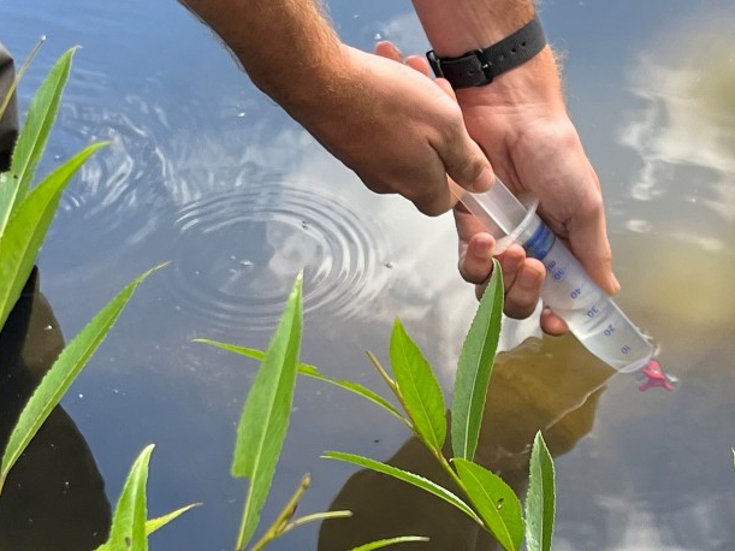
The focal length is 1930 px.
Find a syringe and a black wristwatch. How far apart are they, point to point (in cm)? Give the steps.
Syringe: at (564, 280), depth ≈ 108.4 cm
Black wristwatch: at (490, 58), depth ≈ 110.7 cm
Gap in the image plane ≈ 13.2 cm
Depth gap = 110.7 − 108.4 = 2.3 cm
Straight-line distance = √(gap in the image plane² + depth gap²) = √(13.2² + 2.3²) = 13.4 cm
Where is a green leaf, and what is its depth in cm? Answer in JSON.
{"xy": [268, 414], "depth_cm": 59.8}
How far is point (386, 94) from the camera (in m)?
0.982
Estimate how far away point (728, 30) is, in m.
1.294
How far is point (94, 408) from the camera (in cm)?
108.2
